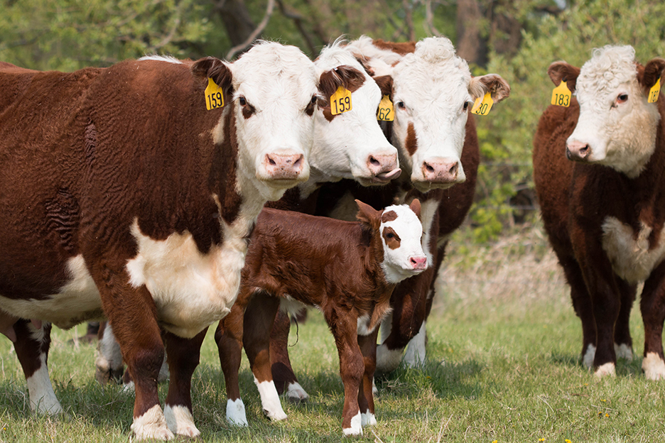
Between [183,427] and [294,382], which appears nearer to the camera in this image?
[183,427]

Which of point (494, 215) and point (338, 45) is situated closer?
point (338, 45)

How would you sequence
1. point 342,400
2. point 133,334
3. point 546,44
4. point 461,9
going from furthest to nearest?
point 461,9
point 546,44
point 342,400
point 133,334

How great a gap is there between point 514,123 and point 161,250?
22372 mm

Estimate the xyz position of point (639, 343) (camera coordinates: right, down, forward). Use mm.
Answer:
(3487, 1383, 18988)

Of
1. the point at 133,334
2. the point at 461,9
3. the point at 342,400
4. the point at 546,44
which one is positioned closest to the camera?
the point at 133,334

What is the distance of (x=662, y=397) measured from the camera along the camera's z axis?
1193cm

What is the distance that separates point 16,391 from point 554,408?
12.9 ft

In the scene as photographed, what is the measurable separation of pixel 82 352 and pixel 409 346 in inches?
133

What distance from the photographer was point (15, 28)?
3407cm

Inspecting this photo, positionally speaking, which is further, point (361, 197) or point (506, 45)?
point (506, 45)

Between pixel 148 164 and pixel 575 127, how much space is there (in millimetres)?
6355

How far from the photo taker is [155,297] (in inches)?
373

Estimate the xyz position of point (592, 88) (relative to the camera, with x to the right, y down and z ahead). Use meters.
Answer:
(2.25, -1.15, 14.48)

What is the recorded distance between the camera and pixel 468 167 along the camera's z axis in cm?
1626

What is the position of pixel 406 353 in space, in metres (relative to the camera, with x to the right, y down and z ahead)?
(0.72, 1.29, 16.39)

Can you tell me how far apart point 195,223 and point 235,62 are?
3.18ft

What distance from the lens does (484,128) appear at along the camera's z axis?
3147 centimetres

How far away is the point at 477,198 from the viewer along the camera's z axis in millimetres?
32837

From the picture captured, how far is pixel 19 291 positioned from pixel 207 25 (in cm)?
2459

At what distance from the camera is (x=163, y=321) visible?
9.87 m

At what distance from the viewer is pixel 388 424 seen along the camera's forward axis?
35.2 feet

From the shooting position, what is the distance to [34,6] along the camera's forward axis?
3204 centimetres
